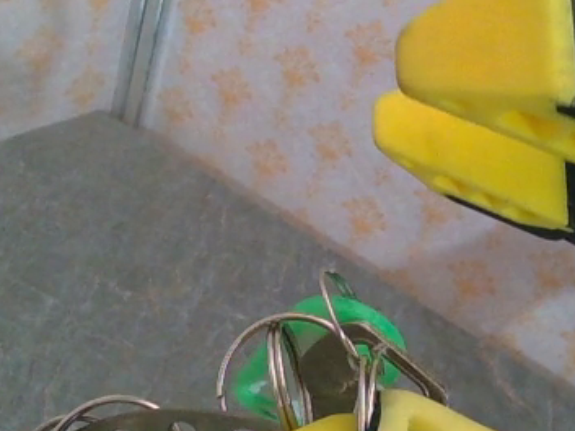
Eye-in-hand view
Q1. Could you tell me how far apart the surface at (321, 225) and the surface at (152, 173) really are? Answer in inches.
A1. I get 8.2 inches.

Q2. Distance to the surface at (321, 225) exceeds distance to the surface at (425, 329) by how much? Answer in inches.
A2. It's 4.7 inches farther away.

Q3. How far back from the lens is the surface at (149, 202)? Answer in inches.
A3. Looks like 27.8 inches.

